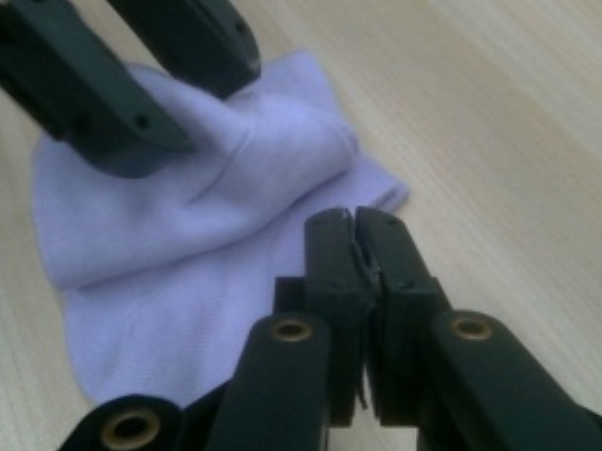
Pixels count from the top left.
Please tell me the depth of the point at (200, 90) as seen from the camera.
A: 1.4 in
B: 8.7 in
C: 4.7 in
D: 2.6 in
C
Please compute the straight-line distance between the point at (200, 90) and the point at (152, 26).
0.7 in
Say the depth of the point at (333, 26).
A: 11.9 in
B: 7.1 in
B
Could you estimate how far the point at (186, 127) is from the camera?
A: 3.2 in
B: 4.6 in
B
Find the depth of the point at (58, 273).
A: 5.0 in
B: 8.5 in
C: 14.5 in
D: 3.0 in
A
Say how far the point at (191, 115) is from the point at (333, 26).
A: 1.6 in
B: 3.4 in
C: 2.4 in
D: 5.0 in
B
